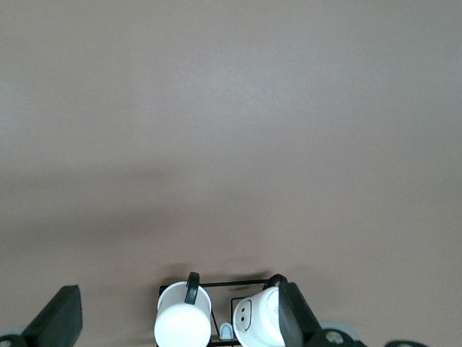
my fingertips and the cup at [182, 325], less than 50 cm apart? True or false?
True.

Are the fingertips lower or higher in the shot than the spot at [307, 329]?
Higher.

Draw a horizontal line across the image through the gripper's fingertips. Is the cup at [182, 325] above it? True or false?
False.

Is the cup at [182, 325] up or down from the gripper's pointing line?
Down.

